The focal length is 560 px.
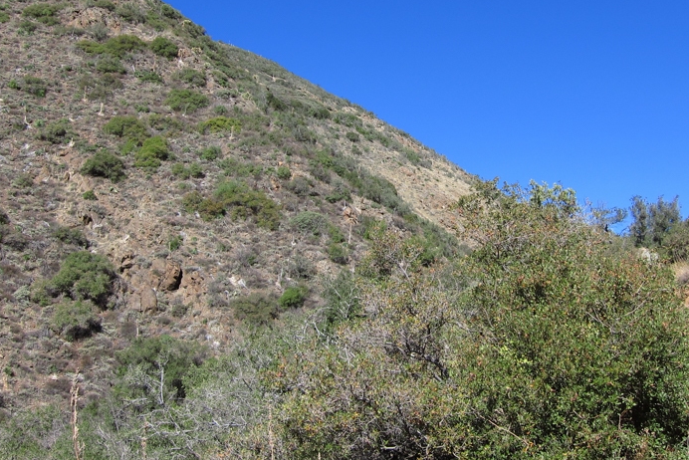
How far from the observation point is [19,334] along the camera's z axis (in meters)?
19.0

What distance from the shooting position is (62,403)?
1728cm

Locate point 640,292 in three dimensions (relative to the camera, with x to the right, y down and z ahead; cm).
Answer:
(444, 94, 811)

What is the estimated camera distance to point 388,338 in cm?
844

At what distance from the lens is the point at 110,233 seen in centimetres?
2351

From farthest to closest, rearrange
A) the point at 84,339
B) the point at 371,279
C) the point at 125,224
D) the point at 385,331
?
the point at 125,224
the point at 84,339
the point at 371,279
the point at 385,331

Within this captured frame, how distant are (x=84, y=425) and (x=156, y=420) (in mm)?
4380

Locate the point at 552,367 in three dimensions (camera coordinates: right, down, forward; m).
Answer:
(2.56, 1.70, 6.82)

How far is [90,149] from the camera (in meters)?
26.5

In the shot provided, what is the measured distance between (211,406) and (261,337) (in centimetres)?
344

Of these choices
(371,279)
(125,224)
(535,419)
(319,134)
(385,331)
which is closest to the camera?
(535,419)

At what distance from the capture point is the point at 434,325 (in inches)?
339

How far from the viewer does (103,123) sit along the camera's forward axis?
93.0 ft

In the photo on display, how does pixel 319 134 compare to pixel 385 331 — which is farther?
pixel 319 134

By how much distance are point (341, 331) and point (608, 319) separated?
4090 millimetres

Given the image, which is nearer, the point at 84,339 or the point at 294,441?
the point at 294,441

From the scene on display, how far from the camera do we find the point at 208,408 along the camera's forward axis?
11.3 m

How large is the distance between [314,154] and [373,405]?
24711 millimetres

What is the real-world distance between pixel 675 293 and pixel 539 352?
322cm

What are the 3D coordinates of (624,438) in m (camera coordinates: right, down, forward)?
(3.34, 2.48, 6.54)

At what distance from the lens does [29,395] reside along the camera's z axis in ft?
57.2

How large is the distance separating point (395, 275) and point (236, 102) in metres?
24.3

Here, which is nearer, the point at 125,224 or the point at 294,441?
the point at 294,441
